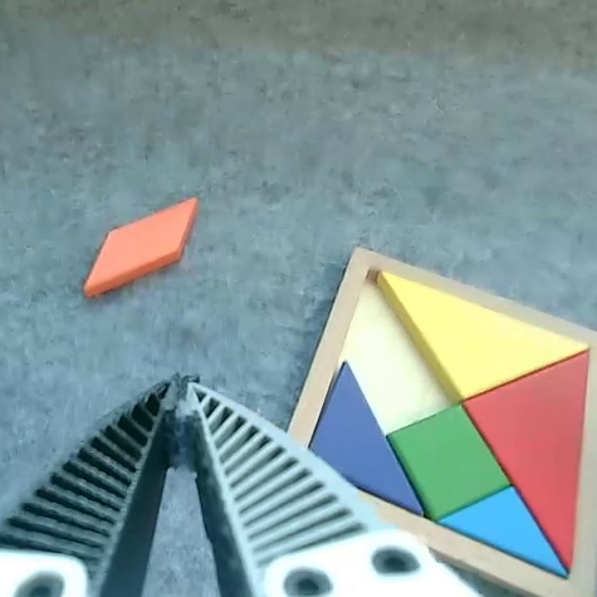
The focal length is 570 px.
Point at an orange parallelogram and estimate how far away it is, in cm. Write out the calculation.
Position in the image: (143, 245)
Endpoints: (89, 270), (194, 224)
Span in the image = √((194 − 89)² + (270 − 224)²) = 115 px
True span ≈ 5.7 cm
Depth = focal length × true span / span in the image = 570 × 5.7 / 115 = 28.3 cm
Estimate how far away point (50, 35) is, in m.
0.364
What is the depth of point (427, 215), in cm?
30.0
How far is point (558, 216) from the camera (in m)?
0.304
